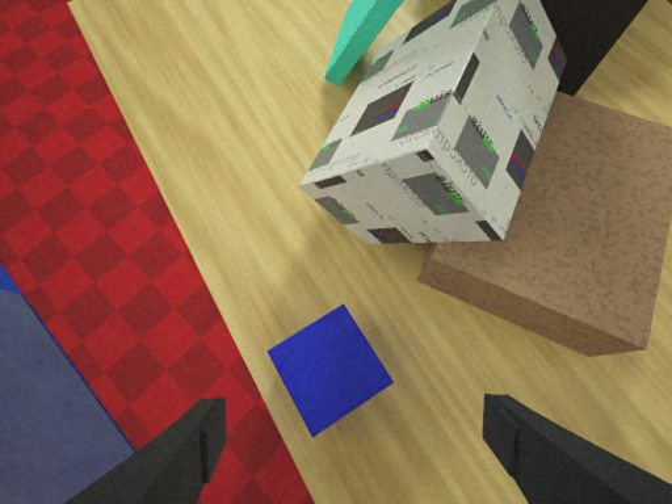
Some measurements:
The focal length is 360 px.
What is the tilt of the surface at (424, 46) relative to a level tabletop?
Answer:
48°
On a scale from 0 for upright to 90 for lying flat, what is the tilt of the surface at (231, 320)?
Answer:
88°
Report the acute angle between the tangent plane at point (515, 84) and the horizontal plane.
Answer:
42°
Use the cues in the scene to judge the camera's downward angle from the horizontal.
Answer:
69°
